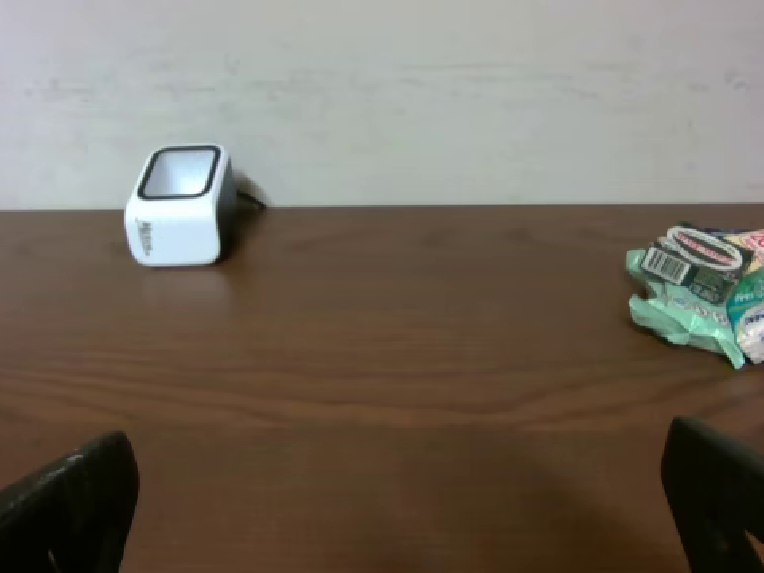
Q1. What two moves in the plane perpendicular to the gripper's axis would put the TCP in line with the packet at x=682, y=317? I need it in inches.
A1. 8.2 in right, then 4.1 in down

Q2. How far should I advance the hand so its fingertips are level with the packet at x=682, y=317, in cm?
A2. 25.5 cm

